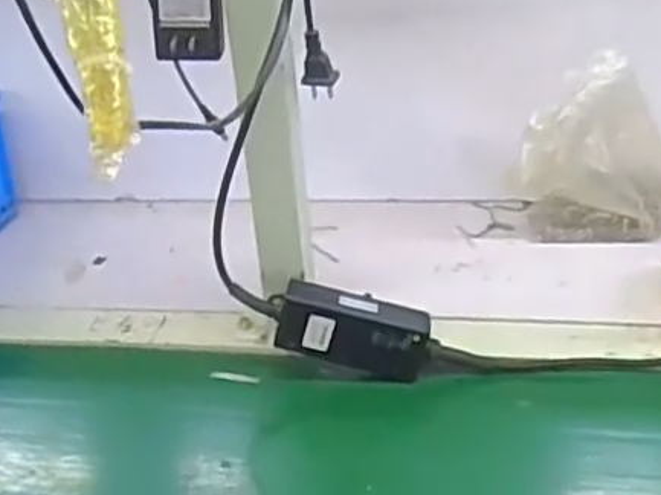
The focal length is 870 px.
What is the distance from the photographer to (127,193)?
1046 mm

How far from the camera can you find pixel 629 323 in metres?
0.735

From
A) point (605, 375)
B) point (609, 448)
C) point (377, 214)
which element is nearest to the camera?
point (609, 448)

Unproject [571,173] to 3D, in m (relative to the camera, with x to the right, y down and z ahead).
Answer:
(0.223, -0.068, 0.814)

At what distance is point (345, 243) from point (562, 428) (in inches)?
12.01

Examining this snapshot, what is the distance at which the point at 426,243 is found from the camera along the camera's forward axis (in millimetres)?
869

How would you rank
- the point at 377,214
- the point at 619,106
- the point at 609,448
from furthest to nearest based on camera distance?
the point at 377,214, the point at 619,106, the point at 609,448

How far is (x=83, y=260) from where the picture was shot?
90.4 centimetres

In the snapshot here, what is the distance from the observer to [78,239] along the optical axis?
95.0cm

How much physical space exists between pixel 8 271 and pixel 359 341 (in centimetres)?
42.0

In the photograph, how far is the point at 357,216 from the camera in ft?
3.126

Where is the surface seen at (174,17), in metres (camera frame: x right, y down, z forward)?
(-0.110, -0.163, 0.609)

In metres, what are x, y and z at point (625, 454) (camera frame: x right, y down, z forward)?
(0.206, 0.145, 0.621)

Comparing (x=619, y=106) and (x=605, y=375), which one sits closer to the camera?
(x=605, y=375)

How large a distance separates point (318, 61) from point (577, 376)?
31.5 centimetres

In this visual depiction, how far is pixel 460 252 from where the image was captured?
0.851 metres

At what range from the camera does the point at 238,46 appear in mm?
631

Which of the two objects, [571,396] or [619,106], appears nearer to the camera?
[571,396]

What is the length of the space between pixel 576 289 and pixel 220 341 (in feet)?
1.050

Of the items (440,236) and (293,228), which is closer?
(293,228)

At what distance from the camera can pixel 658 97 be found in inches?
41.65

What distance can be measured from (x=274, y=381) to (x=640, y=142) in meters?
0.410

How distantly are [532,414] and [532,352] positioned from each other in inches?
2.38
